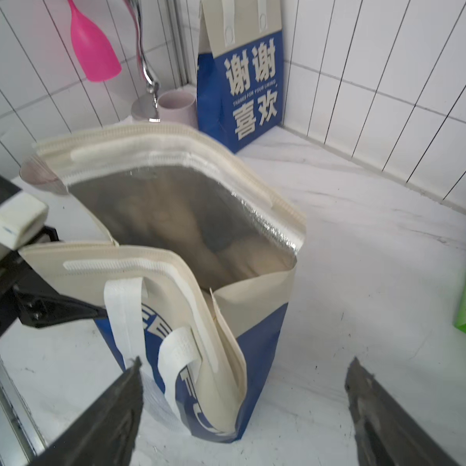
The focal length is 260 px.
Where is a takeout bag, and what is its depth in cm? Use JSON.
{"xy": [188, 275], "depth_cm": 15.5}
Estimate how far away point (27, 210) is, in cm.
19.4
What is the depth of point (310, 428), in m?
0.325
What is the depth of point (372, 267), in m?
0.454
